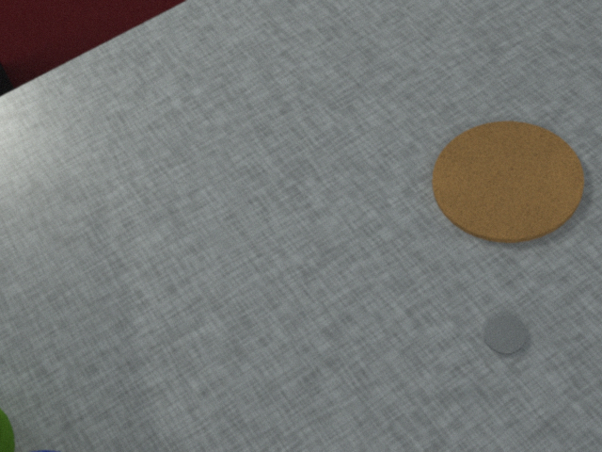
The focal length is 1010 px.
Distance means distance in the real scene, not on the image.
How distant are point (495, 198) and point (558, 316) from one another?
9.2 centimetres

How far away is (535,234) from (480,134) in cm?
8.9

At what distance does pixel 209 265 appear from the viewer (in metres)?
0.650

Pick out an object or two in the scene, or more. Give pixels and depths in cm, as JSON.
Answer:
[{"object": "coaster", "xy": [508, 182], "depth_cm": 65.0}]

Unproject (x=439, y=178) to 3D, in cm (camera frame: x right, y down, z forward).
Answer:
(9.1, -3.1, 66.0)

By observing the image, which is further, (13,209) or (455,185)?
(13,209)

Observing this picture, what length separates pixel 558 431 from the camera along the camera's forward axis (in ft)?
1.812

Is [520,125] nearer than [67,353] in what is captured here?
No

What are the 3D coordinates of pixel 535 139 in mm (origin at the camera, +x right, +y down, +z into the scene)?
(156, -57, 667)

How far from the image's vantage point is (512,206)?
2.094 ft

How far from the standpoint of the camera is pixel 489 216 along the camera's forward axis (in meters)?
0.637

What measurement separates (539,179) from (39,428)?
1.139 feet

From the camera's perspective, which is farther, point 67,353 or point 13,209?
point 13,209

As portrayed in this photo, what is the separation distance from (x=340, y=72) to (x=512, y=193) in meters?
0.166

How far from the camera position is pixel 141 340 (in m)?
0.625

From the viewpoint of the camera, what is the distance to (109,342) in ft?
2.058

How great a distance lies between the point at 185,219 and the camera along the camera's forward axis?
67.5 cm

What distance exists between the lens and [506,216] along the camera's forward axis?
2.083ft
